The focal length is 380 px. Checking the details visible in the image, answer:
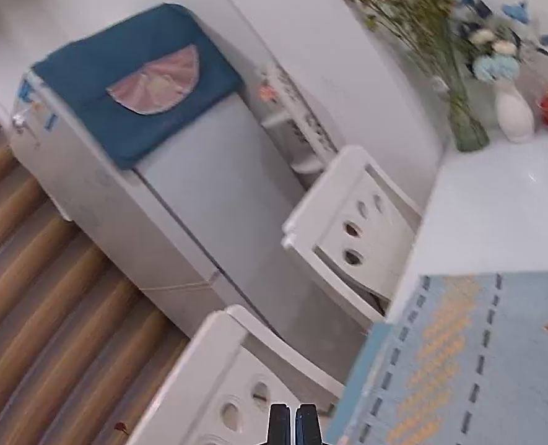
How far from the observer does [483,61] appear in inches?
28.89

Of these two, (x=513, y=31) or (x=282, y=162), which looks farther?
(x=282, y=162)

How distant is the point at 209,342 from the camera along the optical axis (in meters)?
0.540

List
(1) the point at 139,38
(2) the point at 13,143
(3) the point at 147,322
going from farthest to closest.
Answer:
(3) the point at 147,322 > (2) the point at 13,143 > (1) the point at 139,38

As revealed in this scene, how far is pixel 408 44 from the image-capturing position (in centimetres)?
82.7

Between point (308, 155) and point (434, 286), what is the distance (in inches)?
27.98

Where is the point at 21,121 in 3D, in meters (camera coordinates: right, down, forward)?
(-0.765, -0.365, 0.972)

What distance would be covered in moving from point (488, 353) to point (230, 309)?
384 millimetres

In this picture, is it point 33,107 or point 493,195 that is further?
point 33,107

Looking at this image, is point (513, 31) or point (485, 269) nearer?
point (485, 269)

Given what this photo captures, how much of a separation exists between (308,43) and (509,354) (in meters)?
0.789

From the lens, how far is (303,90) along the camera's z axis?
0.964 meters

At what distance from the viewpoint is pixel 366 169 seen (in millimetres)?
880

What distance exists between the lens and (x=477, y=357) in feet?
1.358

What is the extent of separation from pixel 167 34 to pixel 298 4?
1.527ft

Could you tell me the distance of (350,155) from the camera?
0.851m

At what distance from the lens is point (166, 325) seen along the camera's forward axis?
62.31 inches

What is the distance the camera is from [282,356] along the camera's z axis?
59.9cm

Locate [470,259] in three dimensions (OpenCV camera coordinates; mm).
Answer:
(329, 48, 580)

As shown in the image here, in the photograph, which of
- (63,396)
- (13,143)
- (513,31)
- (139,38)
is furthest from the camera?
(63,396)

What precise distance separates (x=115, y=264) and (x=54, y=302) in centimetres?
30.9

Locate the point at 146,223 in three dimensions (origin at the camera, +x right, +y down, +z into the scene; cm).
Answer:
(-34.8, -0.8, 101.3)

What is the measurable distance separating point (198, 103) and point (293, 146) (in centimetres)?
36.1
